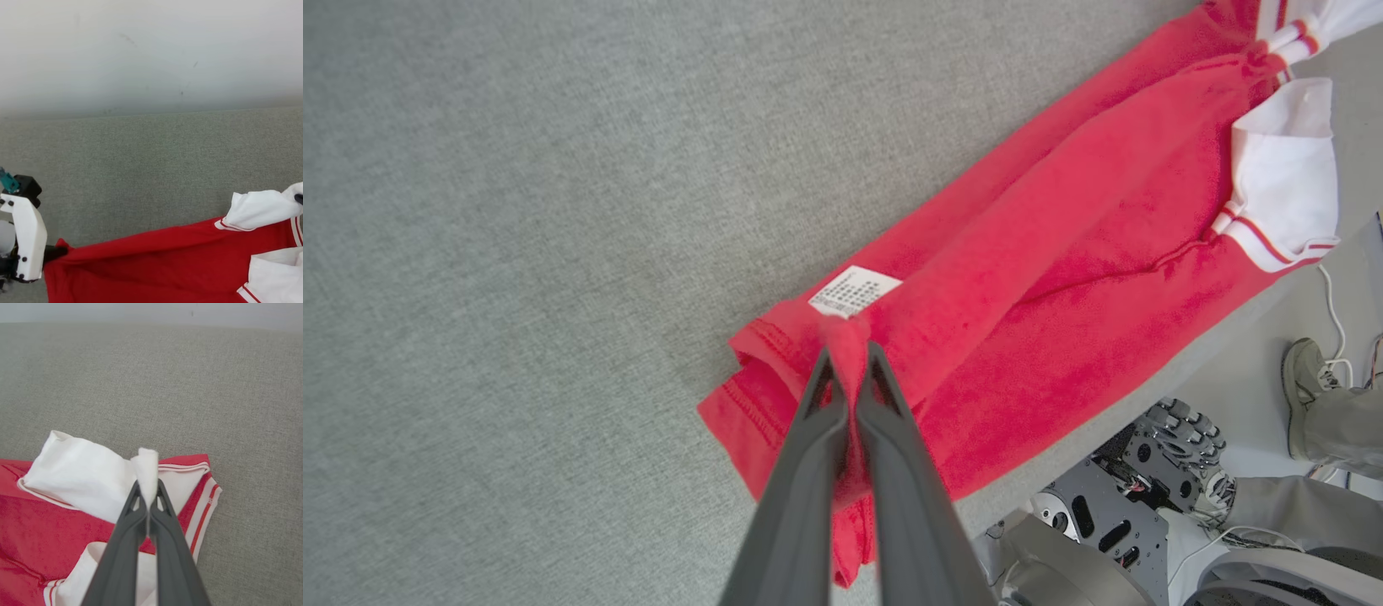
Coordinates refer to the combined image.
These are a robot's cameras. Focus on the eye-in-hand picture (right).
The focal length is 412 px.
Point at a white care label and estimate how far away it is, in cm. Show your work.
Pixel: (853, 292)
Opposite edges: (819, 313), (879, 273)
Span in the image = √((879 - 819)² + (313 - 273)²) = 72 px
Actual span ≈ 2.8 cm
Distance = focal length × actual span / span in the image = 412 × 2.8 / 72 = 16.0 cm
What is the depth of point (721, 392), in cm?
14.7
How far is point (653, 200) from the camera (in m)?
0.148
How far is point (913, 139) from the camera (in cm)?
17.6
